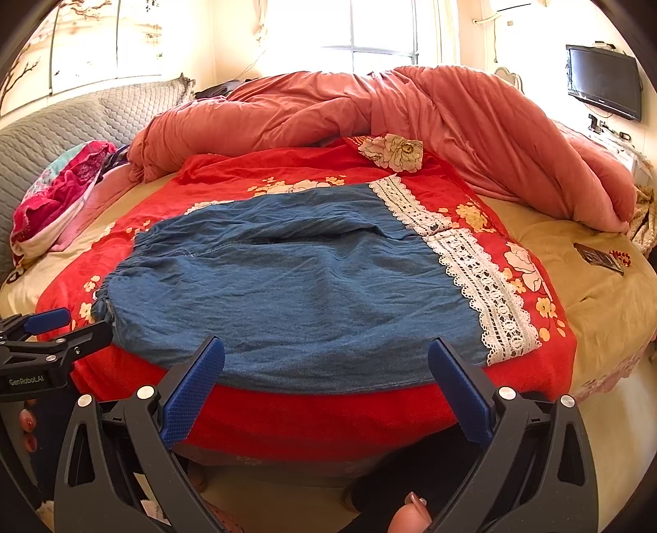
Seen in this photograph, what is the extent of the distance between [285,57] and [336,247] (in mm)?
2924

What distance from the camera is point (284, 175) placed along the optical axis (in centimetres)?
56.0

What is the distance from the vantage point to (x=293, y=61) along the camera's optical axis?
6.856 feet

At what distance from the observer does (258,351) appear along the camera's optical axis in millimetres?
183

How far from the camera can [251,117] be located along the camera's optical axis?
59.3 cm

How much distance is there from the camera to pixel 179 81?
1.313 metres

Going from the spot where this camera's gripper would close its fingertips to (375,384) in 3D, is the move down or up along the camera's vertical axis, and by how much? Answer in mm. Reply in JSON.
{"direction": "down", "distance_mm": 46}

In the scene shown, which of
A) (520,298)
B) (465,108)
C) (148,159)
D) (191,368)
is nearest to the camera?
(191,368)

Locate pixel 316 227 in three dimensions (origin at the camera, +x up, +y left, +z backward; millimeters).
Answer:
(51, 13, -315)

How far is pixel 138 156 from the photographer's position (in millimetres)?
670

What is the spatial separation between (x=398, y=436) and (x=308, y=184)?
472mm

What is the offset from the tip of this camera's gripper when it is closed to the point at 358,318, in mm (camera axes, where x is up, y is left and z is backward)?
(-7, -25, -76)

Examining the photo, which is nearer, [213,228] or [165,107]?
[213,228]

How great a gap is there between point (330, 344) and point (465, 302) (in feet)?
0.436

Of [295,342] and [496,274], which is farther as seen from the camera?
[496,274]

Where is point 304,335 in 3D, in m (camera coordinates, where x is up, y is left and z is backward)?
(-0.054, 0.018, -0.194)

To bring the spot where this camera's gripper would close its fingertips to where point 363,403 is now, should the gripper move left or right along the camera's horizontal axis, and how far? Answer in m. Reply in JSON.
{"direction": "right", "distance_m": 0.025}

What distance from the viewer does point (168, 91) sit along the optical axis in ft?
3.976

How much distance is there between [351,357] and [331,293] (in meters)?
0.067

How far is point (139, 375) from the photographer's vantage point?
0.171m

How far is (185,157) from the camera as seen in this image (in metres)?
0.668

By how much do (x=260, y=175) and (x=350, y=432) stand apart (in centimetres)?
57.6

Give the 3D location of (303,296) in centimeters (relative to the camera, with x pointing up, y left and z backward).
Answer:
(-2.7, 2.2, -22.8)

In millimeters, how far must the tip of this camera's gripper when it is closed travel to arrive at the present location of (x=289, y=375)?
63

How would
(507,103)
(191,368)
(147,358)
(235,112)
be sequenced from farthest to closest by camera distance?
(235,112), (507,103), (147,358), (191,368)

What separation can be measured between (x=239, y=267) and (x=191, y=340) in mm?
106

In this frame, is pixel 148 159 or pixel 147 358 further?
pixel 148 159
